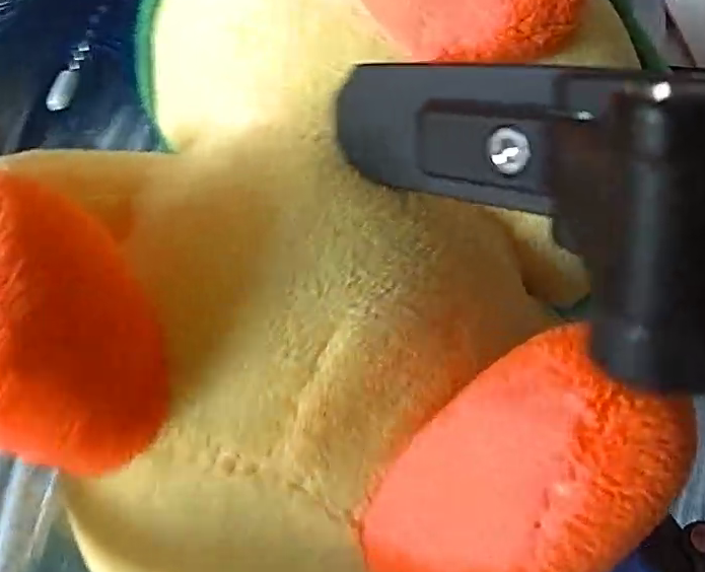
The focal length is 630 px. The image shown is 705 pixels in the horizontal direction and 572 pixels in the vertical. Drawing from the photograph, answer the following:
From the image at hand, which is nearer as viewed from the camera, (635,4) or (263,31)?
(263,31)

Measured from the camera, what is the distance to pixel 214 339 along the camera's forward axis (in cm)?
8.3

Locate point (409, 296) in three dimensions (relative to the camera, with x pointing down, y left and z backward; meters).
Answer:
(0.002, -0.008, -0.085)

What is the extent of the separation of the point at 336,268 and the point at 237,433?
26 mm

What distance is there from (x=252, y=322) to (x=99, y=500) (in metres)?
0.037

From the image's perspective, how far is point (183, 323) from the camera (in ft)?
0.272

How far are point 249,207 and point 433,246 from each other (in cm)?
2.7

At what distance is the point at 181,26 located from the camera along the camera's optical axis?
10.6cm

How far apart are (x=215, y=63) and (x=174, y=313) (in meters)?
0.046

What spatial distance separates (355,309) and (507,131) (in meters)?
0.032

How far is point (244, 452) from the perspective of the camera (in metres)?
0.080

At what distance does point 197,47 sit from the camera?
10.3 centimetres

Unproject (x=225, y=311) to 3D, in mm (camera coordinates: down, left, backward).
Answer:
(4, 17, -84)

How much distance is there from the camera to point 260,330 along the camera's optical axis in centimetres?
8.3

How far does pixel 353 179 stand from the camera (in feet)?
0.289

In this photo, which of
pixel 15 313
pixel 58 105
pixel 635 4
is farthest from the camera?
pixel 635 4

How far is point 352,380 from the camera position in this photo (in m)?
0.082

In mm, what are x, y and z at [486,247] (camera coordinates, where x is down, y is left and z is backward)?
(-5, -20, -93)

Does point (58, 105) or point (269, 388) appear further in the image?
point (58, 105)

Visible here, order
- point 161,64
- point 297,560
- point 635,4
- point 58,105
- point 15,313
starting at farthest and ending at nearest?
point 635,4, point 58,105, point 161,64, point 297,560, point 15,313

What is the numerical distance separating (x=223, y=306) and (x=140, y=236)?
0.62 inches

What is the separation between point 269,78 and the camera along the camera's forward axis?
9.5 cm
